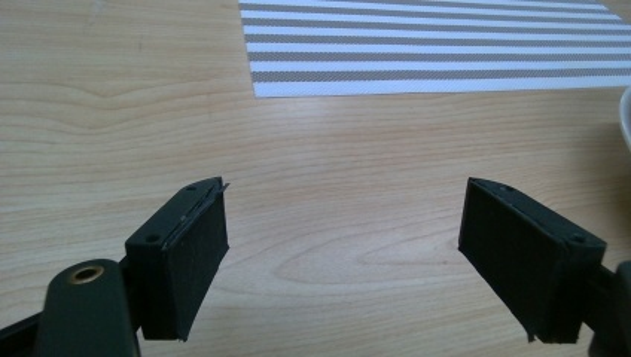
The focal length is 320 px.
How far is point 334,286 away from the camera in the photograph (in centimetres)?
14.4

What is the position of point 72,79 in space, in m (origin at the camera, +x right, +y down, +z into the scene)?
(-0.142, -0.058, 0.187)

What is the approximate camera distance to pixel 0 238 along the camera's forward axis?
0.132 m

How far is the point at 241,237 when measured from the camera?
15.0 centimetres

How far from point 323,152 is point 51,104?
15.1 cm

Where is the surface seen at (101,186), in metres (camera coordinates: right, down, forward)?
(-0.102, 0.004, 0.153)

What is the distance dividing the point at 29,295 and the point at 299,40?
0.219m

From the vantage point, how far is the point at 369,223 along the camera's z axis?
0.165 m

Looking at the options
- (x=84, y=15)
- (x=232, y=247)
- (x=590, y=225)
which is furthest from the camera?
(x=84, y=15)

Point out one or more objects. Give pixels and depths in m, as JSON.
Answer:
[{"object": "placemat", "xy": [432, 45], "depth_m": 0.278}]

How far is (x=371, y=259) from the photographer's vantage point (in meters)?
0.154

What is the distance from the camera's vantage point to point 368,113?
0.213m

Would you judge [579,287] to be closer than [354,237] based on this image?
Yes

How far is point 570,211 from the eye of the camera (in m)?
0.193

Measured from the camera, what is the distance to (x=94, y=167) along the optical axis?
0.158 meters

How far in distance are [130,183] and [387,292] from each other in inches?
5.22

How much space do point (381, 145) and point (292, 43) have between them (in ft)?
0.361

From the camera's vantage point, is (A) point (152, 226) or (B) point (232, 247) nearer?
(A) point (152, 226)
